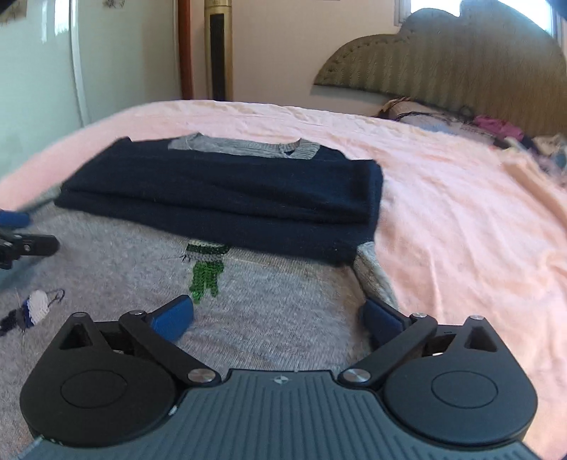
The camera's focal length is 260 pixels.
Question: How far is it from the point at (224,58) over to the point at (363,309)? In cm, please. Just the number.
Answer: 123.4

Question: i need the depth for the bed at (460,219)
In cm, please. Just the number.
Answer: 21.2

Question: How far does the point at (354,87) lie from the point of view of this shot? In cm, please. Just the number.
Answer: 108.6

